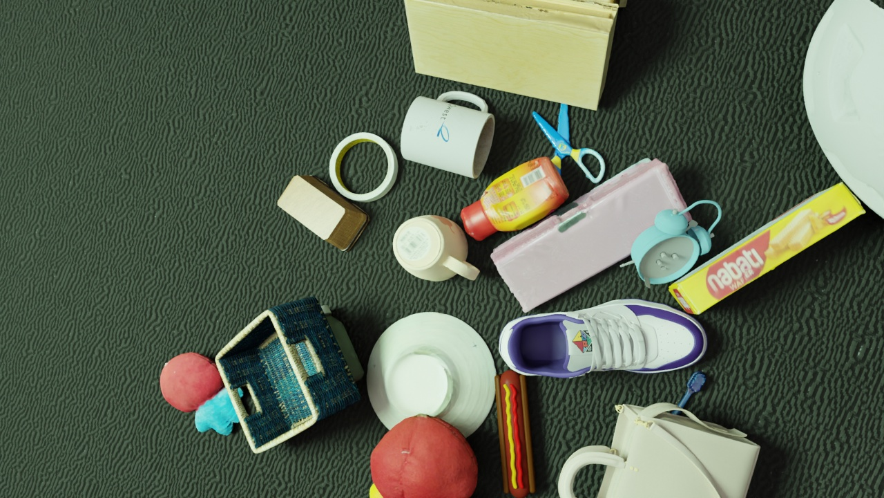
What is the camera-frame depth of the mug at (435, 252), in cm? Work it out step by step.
Edges: (392, 246), (467, 246)
Physical size across the view: about 9.4 cm
Size in the image = 467 - 392 = 75 px
Focal length: about 630 px
Depth = focal length * physical size / size in the image = 630 * 9.4 / 75 = 79.0 cm
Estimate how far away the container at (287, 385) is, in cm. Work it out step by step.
Edges: (231, 400), (337, 341)
Physical size across the view: about 15.5 cm
Size in the image = sqrt((337 - 231)^2 + (400 - 341)^2) = 121 px
Depth = focal length * physical size / size in the image = 630 * 15.5 / 121 = 80.7 cm
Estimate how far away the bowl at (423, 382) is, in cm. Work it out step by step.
Edges: (366, 373), (496, 373)
Physical size across the view: about 16.6 cm
Size in the image = 496 - 366 = 130 px
Depth = focal length * physical size / size in the image = 630 * 16.6 / 130 = 80.4 cm
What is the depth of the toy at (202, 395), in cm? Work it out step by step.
Edges: (187, 352), (226, 435)
Physical size across the view: about 12.8 cm
Size in the image = sqrt((226 - 187)^2 + (435 - 352)^2) = 92 px
Depth = focal length * physical size / size in the image = 630 * 12.8 / 92 = 87.7 cm
